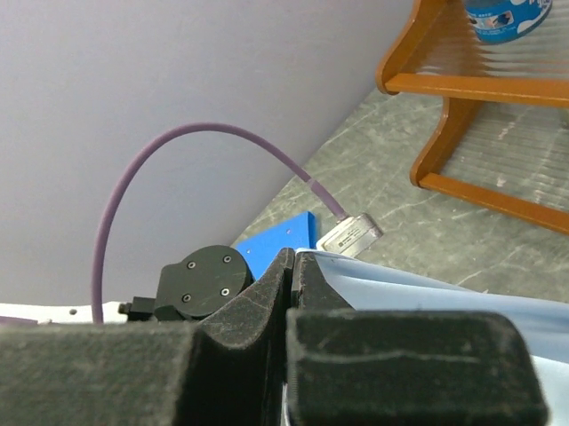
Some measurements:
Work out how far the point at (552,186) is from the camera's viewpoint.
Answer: 38.9 cm
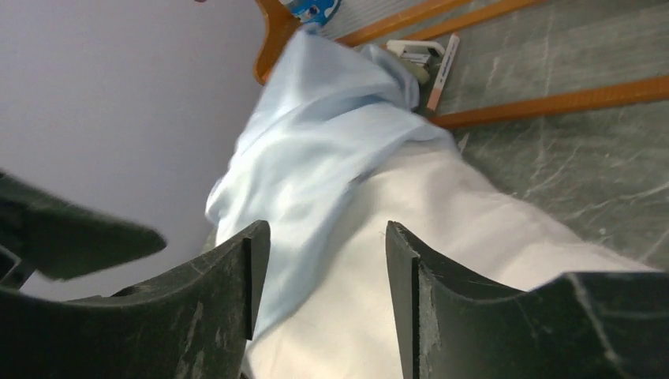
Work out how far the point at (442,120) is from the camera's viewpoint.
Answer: 44.6 cm
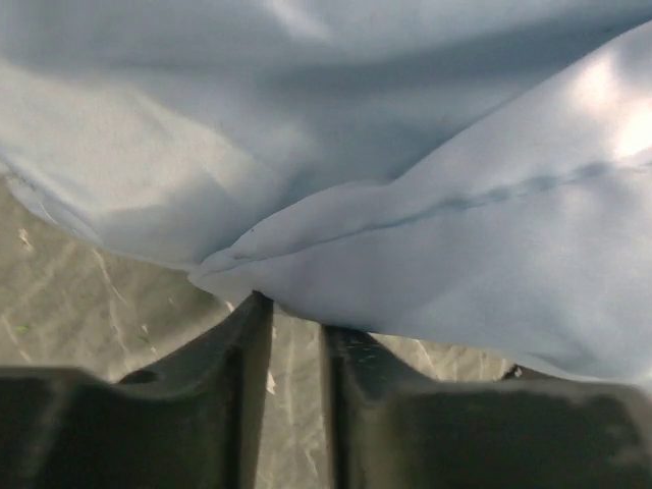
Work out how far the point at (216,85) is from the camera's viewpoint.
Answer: 13.7 cm
